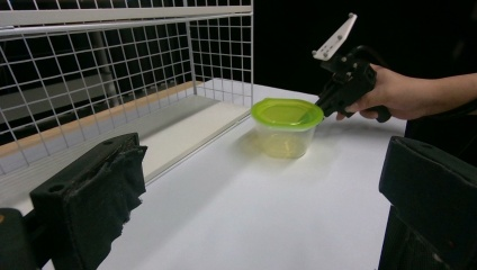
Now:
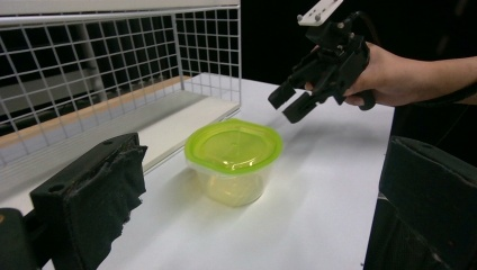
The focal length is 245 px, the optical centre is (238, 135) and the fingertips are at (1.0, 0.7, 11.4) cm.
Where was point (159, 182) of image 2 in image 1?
[170, 186]
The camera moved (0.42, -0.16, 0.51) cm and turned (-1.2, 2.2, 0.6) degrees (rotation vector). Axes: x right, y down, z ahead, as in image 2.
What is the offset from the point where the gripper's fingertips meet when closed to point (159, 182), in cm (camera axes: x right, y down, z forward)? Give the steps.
Same point in image 1: (170, 186)
Lens distortion: small
Without the rotation = (170, 186) rotated by (1.2, -2.2, -0.6) degrees = (161, 182)
Disparity in x = 161 - 159 = 2 px, too small to triangulate
Depth by eye ≈ 30.6 cm
Right of the camera ≈ -10.0 cm
Down from the camera ≈ 6.0 cm
From the fingertips = (right, down, depth) - fingertips = (-10.0, 6.0, 30.6) - (1.0, 0.7, 11.4) = (-11.0, 5.3, 19.2) cm
Between the fingers? no
